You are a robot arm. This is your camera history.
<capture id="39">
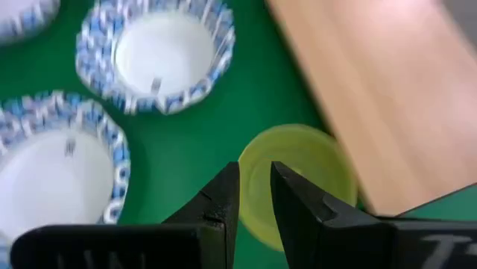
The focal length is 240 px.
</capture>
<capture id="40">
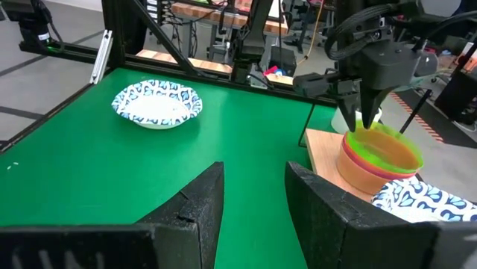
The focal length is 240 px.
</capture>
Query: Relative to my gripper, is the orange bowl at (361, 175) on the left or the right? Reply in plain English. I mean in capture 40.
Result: Should be right.
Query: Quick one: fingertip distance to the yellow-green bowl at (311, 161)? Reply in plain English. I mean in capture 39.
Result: The fingertips are 7.0 inches from the yellow-green bowl at (311, 161).
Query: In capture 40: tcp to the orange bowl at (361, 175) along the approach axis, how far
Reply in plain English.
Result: Approx. 9.3 inches.
